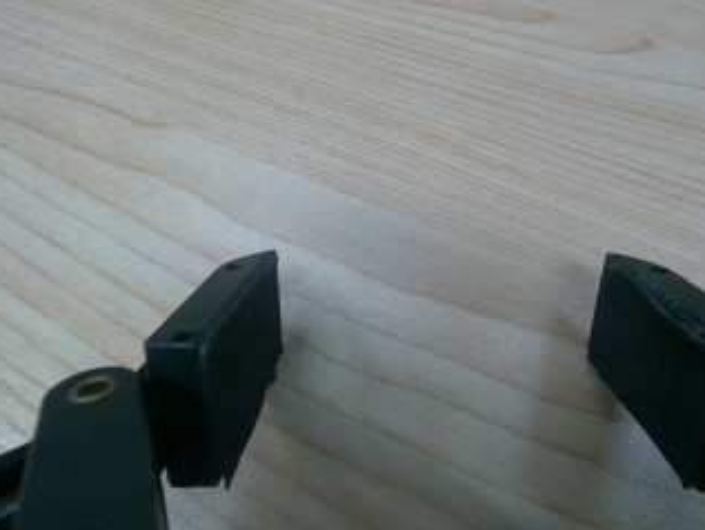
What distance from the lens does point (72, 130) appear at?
5.66 inches

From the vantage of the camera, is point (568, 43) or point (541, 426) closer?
point (541, 426)

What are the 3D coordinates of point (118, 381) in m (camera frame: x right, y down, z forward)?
(-0.030, 0.015, 0.064)

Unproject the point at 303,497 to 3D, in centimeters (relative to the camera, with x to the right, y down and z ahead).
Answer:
(-0.9, 4.4, 9.3)

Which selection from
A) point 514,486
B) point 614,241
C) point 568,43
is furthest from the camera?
point 568,43

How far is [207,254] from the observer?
12.0cm

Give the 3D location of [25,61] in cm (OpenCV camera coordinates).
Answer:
(-10.3, -6.5, 16.0)

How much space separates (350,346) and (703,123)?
11.8 cm

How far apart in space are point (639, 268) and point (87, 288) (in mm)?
118

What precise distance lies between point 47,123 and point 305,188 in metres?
0.080

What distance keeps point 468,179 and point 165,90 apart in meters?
0.095

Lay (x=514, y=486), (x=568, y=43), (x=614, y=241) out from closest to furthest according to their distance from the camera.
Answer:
(x=514, y=486), (x=614, y=241), (x=568, y=43)

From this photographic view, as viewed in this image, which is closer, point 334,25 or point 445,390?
point 445,390

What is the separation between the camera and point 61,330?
113 millimetres

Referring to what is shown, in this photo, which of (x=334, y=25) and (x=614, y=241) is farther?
(x=334, y=25)

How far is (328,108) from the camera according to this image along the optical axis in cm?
14.2

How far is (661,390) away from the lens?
2.69 inches

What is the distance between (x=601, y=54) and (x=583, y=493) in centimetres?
12.8

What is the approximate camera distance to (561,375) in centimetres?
10.0

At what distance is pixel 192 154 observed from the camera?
0.446ft

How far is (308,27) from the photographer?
16.0cm

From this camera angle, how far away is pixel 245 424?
0.077m

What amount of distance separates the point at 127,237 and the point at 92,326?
2.4 centimetres
